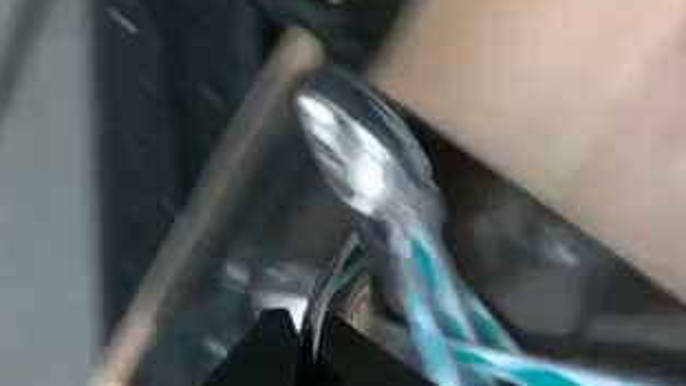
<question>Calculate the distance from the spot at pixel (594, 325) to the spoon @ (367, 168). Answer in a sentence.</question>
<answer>Going straight from the spot at pixel (594, 325) to the spoon @ (367, 168) covers 10.4 centimeters.</answer>
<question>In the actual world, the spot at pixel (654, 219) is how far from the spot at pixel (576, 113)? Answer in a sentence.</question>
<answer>Going straight from the spot at pixel (654, 219) to the spot at pixel (576, 113) covers 4.8 centimeters.</answer>
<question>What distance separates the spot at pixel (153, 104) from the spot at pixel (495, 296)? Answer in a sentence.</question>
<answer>A string stretched from the spot at pixel (153, 104) to the spot at pixel (495, 296) would measure 47.8 centimeters.</answer>
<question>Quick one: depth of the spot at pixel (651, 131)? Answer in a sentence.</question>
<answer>The estimated depth of the spot at pixel (651, 131) from the camera is 28.0 centimeters.</answer>
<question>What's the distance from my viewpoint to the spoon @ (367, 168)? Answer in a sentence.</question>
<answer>The estimated depth of the spoon @ (367, 168) from the camera is 28.5 centimeters.</answer>
